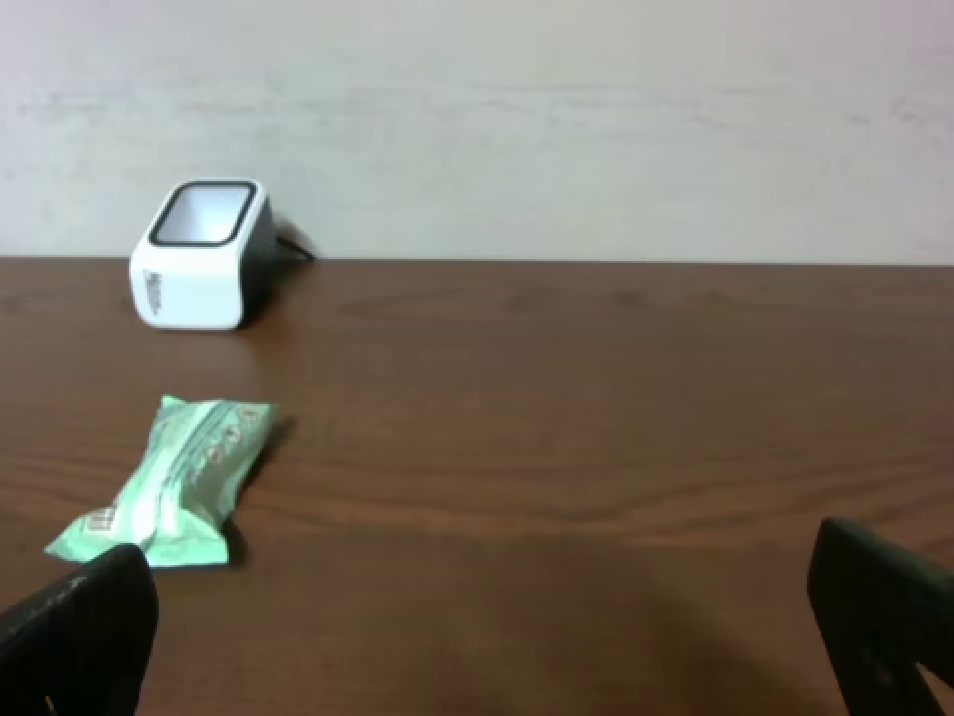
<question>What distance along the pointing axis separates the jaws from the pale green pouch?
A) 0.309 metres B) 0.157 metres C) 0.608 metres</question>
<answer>B</answer>
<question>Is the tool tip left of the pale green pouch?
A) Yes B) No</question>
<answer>B</answer>
